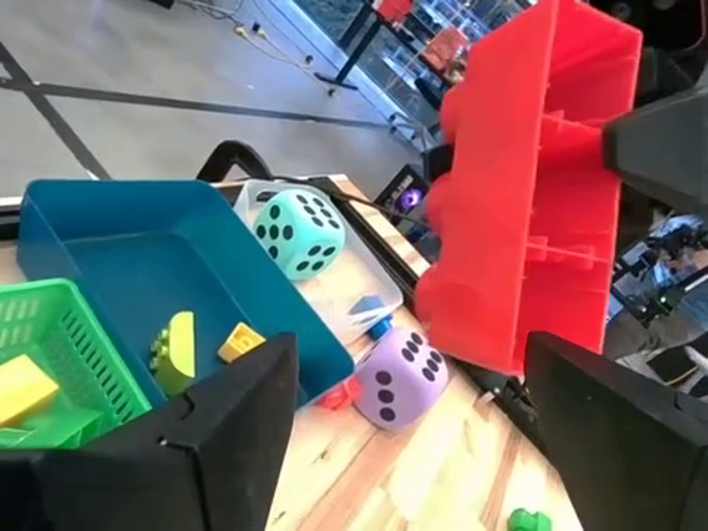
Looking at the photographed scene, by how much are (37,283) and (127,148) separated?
194.5cm

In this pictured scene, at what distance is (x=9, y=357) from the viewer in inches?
12.98

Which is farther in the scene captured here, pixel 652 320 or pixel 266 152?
pixel 266 152

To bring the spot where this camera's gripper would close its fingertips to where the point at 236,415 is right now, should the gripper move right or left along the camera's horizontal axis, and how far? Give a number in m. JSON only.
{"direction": "left", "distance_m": 0.032}

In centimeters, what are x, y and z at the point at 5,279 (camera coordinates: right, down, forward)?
(-26.4, 1.1, 37.1)

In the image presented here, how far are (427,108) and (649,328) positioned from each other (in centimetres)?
336.6

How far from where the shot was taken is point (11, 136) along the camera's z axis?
1.694 meters

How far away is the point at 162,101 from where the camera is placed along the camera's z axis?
250.2 centimetres

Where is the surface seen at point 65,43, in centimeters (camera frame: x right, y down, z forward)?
(-136.3, -105.2, 231.5)

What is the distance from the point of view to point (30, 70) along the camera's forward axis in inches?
79.37

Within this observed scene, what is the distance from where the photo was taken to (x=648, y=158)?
0.126m

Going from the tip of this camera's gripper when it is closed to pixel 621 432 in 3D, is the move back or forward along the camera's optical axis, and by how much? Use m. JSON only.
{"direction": "back", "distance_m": 0.038}

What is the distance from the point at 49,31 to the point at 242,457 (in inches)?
113.24

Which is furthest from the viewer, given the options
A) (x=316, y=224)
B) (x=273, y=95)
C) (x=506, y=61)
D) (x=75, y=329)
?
(x=273, y=95)

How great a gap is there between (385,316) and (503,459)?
25.4 centimetres

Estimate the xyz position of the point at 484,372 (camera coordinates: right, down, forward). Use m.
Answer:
(0.191, 0.156, 0.685)

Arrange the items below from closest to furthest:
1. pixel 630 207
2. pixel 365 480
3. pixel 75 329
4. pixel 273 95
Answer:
pixel 630 207, pixel 75 329, pixel 365 480, pixel 273 95

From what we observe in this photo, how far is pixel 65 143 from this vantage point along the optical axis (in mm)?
1841

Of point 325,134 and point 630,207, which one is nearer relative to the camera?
point 630,207

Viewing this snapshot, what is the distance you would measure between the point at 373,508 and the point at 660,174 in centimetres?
39.7

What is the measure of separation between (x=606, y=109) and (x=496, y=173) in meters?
0.044

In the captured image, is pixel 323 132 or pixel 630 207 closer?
pixel 630 207

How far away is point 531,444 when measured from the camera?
676mm

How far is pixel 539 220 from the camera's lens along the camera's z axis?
144mm

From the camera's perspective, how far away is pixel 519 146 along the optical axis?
0.113 metres

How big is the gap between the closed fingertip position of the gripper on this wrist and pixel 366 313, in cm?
39.7

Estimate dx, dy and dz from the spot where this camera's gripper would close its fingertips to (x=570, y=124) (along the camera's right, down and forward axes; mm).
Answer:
(40, -56, 10)
